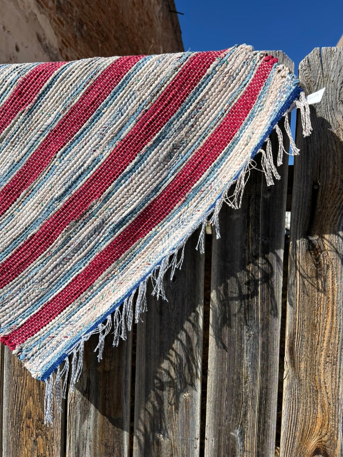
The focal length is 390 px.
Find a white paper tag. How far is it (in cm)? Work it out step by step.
Location: (310, 99)
Edges: (287, 111), (324, 90)
Size in the image = √((324 - 287)² + (111 - 90)²) = 43 px
Actual size ≈ 8.0 cm
Depth = focal length · actual size / size in the image = 390 · 8.0 / 43 = 72.6 cm
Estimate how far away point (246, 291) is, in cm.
79.0
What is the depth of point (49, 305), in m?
0.79
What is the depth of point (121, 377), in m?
0.83
